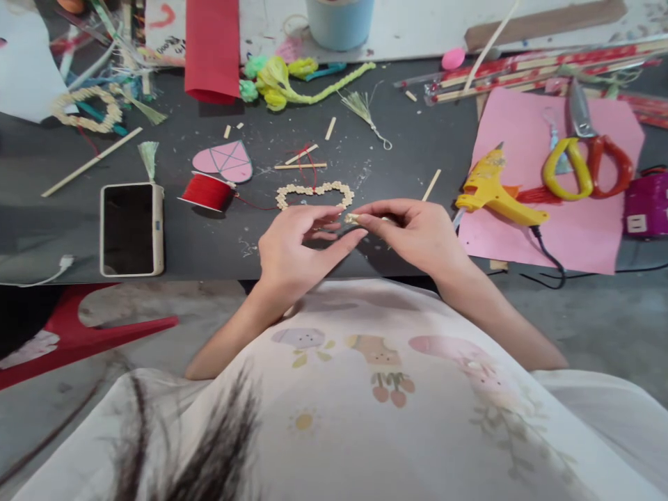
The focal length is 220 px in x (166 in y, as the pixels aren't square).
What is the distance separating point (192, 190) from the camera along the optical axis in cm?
26.6

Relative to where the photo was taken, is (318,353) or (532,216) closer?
(318,353)

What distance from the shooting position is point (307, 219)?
7.60 inches

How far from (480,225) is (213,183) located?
34.6cm

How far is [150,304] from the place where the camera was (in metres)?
1.086

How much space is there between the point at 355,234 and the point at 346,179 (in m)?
0.149

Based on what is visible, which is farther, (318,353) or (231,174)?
(231,174)

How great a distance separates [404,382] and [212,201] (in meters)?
0.307

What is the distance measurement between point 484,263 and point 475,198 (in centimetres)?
11.3

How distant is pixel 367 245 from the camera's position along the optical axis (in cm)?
29.2

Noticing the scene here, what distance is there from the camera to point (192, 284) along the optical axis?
1.066 meters

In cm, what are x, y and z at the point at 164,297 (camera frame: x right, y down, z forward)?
(-82.7, 30.8, 107.9)

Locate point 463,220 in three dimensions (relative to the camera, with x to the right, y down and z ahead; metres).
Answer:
(0.169, -0.052, 0.285)

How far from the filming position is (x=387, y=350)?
0.180 meters

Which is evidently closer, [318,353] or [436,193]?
[318,353]

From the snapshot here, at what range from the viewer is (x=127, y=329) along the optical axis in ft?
2.879

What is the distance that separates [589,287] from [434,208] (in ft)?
4.599

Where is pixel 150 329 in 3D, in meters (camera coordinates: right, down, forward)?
(-0.818, 0.464, 0.981)

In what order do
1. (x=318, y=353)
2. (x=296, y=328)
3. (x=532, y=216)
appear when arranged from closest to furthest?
(x=318, y=353) < (x=296, y=328) < (x=532, y=216)

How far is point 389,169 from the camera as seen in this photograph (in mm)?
299

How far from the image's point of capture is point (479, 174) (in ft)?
0.896

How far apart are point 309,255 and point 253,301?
0.304 feet

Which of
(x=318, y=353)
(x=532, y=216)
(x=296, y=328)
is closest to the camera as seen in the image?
(x=318, y=353)
